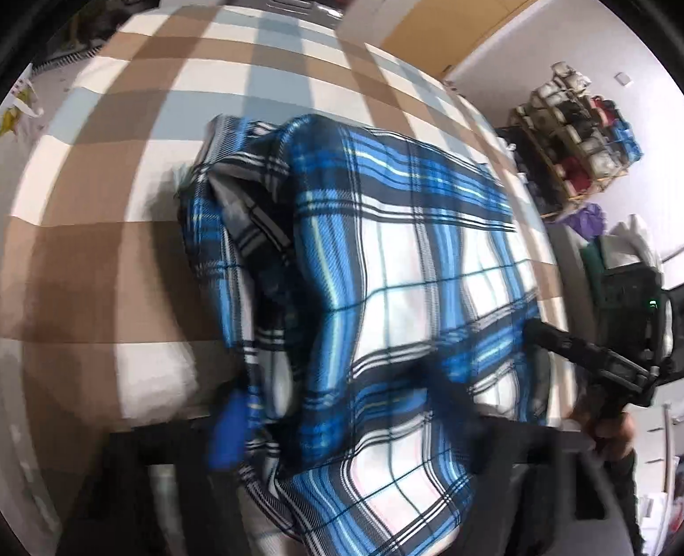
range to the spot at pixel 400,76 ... 33.3 cm
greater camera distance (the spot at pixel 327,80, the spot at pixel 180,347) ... The spot at pixel 327,80
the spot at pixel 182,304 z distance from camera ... 10.4 cm
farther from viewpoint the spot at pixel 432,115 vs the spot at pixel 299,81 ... The spot at pixel 432,115
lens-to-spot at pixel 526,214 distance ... 37.1 cm
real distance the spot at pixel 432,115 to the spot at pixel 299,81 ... 21.0 cm
